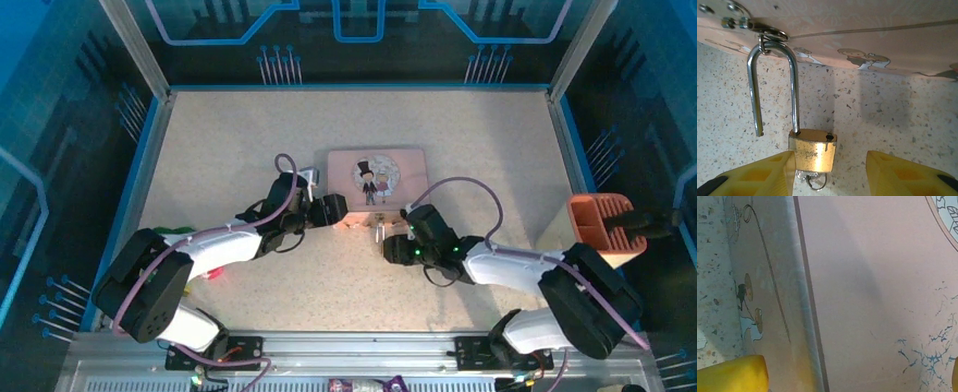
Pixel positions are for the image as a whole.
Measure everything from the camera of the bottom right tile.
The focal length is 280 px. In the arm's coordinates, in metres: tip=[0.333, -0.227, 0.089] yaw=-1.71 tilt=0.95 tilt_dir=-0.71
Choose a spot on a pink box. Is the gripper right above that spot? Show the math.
Pink box: at (870, 240)
Where the gripper would land: (858, 371)
Offset right in the image ≈ 0.000 m
Offset up in the image ≈ 0.044 m
Image right, in the arm's axes = (cos(yaw), sin(yaw)) = (cos(-1.71), sin(-1.71)) = (-0.139, -0.990)
Image up, in the arm's axes = (-sin(yaw), cos(yaw)) = (0.990, -0.139)
Move = offset right * image right + offset up * image up = 0.000 * (-0.139, -0.990) + 0.044 * (0.990, -0.139) = (0.044, -0.006) m
Target = tip + move = (0.333, -0.227) + (0.044, -0.006) = (0.377, -0.233) m
Length of the move = sqrt(0.044^2 + (-0.006)^2) = 0.044 m
Lined up (within 0.02 m)? 0.044 >= 0.02, so no
